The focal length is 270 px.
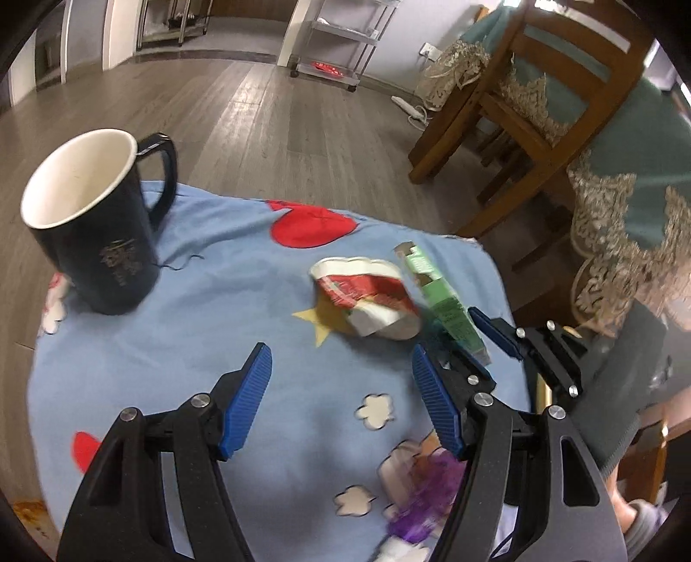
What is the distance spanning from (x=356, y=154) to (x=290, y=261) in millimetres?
693

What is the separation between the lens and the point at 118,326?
0.471 ft

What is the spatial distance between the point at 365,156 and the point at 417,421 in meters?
0.799

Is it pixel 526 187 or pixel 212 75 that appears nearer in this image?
pixel 526 187

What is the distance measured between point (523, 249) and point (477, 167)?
518 mm

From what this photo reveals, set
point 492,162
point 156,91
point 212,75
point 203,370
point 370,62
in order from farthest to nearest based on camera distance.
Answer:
point 492,162 → point 370,62 → point 212,75 → point 156,91 → point 203,370

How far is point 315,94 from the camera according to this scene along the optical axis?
3.105ft

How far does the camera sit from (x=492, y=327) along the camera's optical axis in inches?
6.87

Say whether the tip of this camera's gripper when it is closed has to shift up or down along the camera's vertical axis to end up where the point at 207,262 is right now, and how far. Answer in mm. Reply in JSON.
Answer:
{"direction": "up", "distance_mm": 51}

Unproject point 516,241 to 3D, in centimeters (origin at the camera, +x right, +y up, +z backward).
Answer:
(73.7, 17.6, -94.2)

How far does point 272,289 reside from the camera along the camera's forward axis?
209 millimetres

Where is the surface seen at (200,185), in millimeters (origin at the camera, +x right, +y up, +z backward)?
(-326, 225, -521)

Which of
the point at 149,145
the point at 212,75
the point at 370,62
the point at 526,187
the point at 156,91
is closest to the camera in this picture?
the point at 149,145

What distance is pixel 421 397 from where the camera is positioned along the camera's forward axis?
0.214 m

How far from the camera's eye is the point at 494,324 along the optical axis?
0.175 meters

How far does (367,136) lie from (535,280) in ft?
2.868

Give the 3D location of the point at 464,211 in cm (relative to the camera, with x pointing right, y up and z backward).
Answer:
(44.1, 26.2, -86.9)

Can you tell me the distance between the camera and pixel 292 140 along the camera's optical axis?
0.715 metres

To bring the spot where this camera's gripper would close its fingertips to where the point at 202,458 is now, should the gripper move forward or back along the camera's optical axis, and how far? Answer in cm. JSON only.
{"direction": "back", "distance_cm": 8.2}

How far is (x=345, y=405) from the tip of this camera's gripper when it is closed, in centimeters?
8.5

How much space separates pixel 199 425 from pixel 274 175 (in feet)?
2.129

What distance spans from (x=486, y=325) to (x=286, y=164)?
64.4 cm

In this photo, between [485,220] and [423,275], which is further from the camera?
[485,220]

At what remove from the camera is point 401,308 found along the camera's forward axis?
0.196m

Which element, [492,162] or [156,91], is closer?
[156,91]

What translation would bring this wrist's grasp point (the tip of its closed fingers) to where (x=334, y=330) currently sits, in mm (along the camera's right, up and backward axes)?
(-6, -3, -86)

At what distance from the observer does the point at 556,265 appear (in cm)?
106.1
